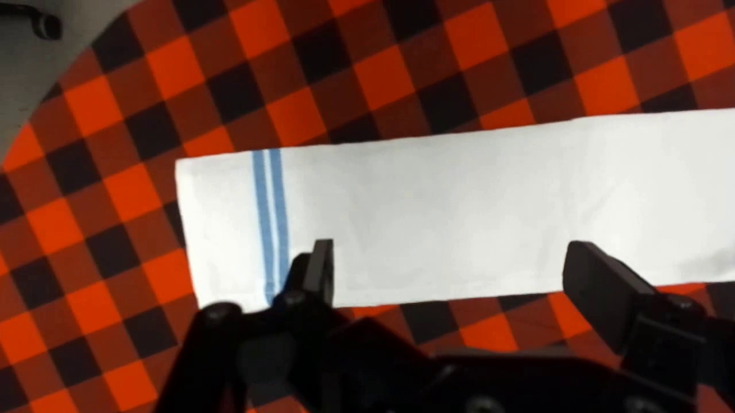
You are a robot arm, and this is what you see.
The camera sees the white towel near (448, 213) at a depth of 36 centimetres.
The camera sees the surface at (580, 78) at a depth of 34 centimetres.
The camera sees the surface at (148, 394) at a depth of 40 centimetres.
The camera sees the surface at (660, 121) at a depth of 34 centimetres.
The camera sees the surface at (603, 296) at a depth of 14 centimetres.
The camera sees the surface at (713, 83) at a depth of 33 centimetres.
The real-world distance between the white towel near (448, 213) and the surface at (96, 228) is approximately 31 centimetres.
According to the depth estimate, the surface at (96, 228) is 38 centimetres from the camera.
